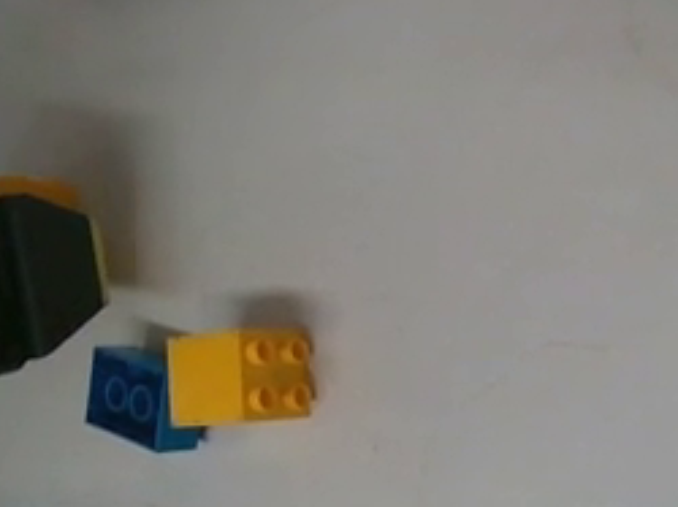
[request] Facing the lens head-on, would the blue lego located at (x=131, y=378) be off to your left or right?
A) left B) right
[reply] B) right
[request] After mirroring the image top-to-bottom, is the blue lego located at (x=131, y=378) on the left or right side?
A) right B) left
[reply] B) left
